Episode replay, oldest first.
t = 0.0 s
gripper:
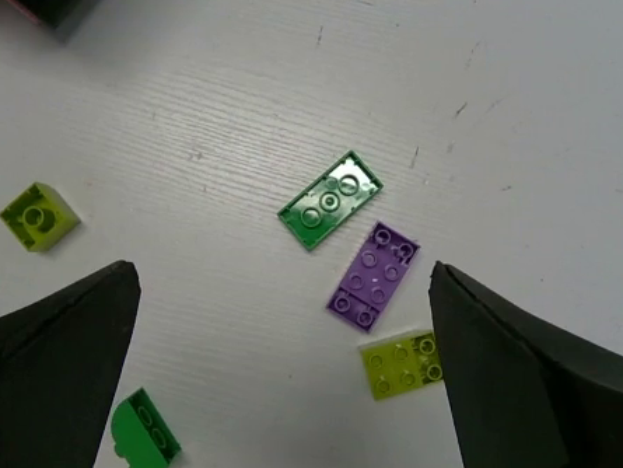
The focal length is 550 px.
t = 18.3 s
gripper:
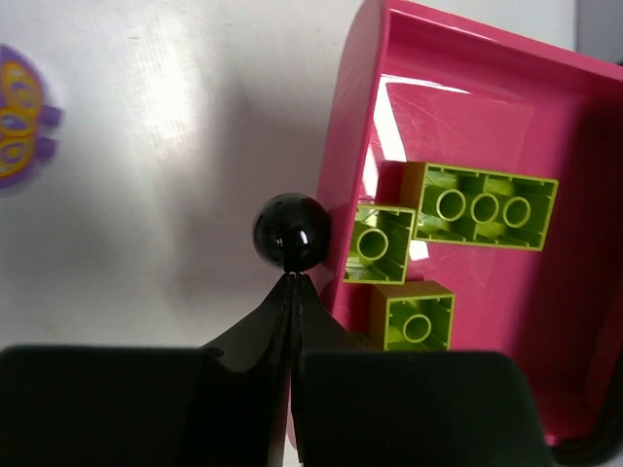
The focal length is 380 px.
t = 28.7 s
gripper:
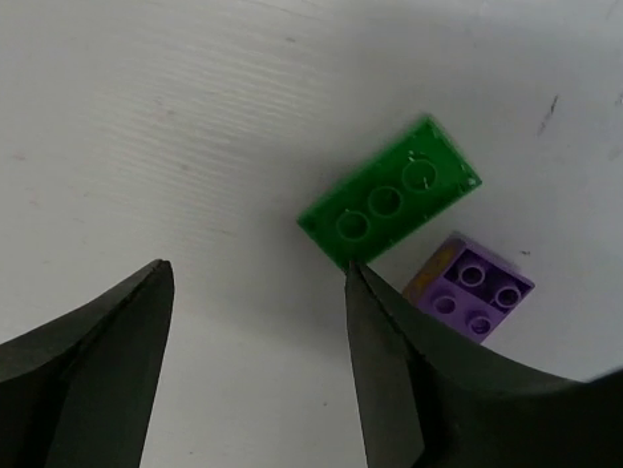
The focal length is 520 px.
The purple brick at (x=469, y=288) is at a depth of twenty centimetres.
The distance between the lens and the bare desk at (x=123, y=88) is twenty centimetres.
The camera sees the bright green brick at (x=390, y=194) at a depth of twenty centimetres.
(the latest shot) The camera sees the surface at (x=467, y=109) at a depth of nineteen centimetres.
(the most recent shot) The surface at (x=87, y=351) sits eight centimetres from the camera.
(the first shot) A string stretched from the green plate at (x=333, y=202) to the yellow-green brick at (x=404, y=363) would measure eleven centimetres.
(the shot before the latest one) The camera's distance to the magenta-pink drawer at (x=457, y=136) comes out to sixteen centimetres.
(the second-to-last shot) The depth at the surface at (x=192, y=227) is twenty-four centimetres.
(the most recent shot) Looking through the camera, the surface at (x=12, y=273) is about twenty-five centimetres away.
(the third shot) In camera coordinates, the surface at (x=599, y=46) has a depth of eighteen centimetres.
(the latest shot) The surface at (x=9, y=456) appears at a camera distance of six centimetres.
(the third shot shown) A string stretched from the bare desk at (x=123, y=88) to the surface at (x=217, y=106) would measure four centimetres.
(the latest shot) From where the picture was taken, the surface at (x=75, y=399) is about eight centimetres away.
